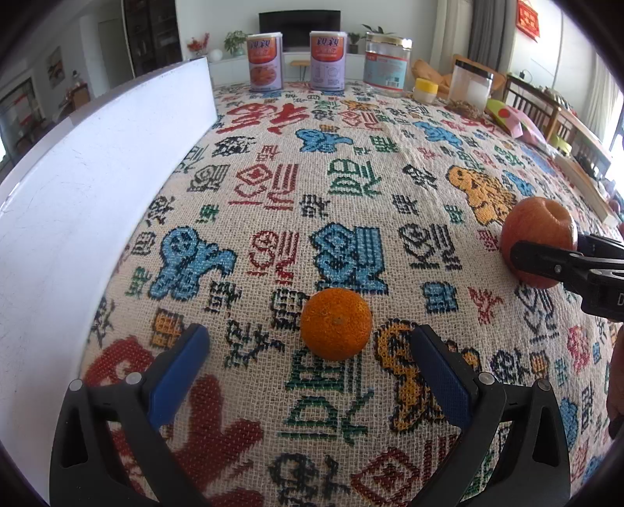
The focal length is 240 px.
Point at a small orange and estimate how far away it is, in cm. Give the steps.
Location: (335, 325)
Edge pixels: (300, 324), (372, 324)
Apparent span = 372 - 300 = 72 px
True span ~ 3.0 cm
Depth = focal length * true span / apparent span = 240 * 3.0 / 72 = 10.0 cm
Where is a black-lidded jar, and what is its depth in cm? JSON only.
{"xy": [470, 90], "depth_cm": 30.2}
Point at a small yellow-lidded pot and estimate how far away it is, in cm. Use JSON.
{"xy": [425, 90], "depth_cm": 33.2}
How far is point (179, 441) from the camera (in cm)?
7.6
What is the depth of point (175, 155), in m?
0.198
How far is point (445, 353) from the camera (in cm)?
7.8
